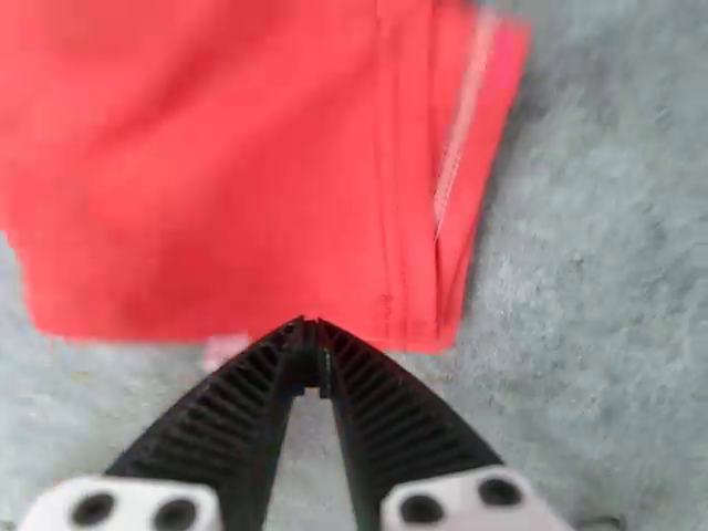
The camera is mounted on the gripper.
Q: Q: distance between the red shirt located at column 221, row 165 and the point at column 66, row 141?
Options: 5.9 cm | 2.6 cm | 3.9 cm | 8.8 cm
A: 5.9 cm
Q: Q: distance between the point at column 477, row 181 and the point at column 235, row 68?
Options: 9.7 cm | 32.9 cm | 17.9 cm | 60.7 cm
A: 9.7 cm
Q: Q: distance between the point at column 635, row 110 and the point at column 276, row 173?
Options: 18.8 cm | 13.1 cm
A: 13.1 cm
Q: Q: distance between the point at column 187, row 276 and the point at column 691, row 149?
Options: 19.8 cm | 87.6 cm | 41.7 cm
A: 19.8 cm
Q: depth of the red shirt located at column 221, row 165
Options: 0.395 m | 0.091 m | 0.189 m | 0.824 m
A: 0.189 m
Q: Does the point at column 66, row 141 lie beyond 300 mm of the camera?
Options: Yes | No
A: No
